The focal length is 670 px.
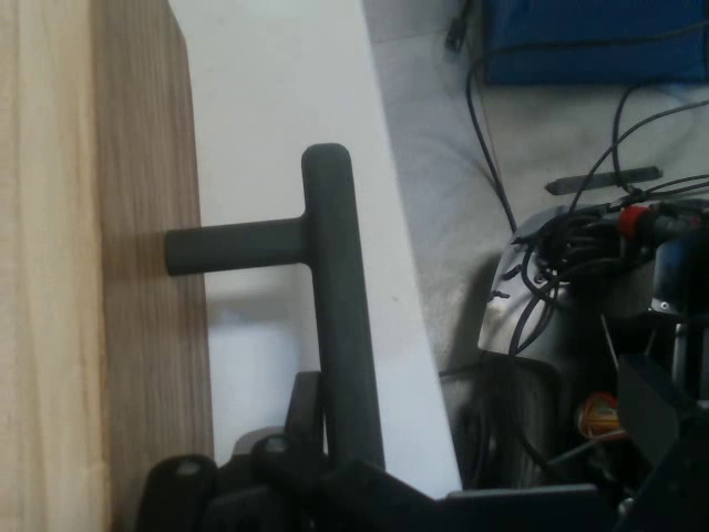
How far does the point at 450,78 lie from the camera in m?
0.932

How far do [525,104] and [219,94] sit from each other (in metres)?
0.723

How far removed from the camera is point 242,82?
0.924ft

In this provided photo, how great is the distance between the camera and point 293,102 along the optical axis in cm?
28.0

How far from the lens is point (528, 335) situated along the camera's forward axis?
68.6cm

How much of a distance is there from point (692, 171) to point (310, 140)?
79.1 cm

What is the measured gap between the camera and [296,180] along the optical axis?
27.3cm

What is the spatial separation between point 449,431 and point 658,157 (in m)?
0.782

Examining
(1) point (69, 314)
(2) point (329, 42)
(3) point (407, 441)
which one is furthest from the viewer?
(2) point (329, 42)

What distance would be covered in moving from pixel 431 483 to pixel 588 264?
469 mm

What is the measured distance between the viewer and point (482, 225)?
885 millimetres

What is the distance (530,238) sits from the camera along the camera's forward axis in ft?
2.343

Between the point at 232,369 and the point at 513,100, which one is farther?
the point at 513,100

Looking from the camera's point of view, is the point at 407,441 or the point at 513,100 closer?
the point at 407,441

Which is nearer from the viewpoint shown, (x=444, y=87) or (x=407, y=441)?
(x=407, y=441)

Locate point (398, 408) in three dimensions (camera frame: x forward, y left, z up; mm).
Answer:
(255, -16, -54)

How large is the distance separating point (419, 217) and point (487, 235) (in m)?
0.093

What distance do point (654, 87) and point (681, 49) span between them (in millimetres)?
81

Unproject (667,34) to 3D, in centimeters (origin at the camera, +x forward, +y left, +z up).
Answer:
(81.5, -37.6, 27.8)

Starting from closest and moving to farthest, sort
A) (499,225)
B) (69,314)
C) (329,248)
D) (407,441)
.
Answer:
(69,314), (329,248), (407,441), (499,225)

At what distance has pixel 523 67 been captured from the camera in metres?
0.886

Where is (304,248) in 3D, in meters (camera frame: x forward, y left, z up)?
(0.182, 0.014, 0.004)

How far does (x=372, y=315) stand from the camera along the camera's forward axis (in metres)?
0.262
